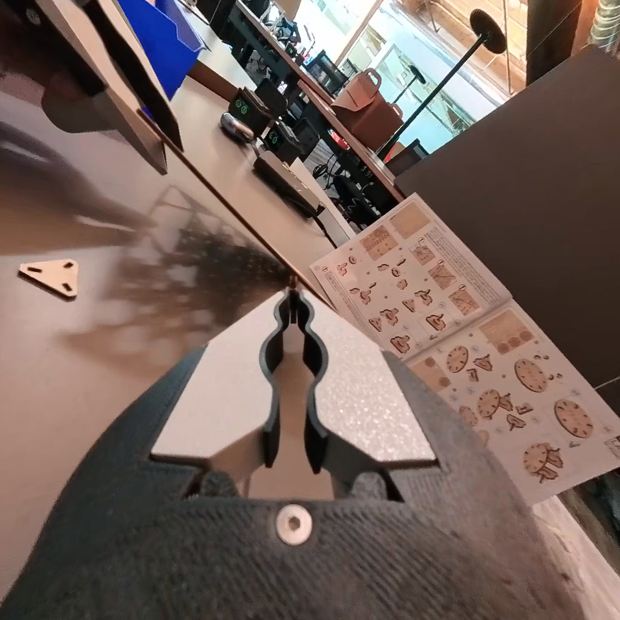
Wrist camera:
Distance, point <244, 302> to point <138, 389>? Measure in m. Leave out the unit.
0.130
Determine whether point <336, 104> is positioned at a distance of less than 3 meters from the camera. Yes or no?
Yes.
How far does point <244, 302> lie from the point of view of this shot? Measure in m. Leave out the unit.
0.277
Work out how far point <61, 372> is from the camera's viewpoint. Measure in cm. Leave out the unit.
14.3
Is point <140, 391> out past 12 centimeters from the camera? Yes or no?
Yes.
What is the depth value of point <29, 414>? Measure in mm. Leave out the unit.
125
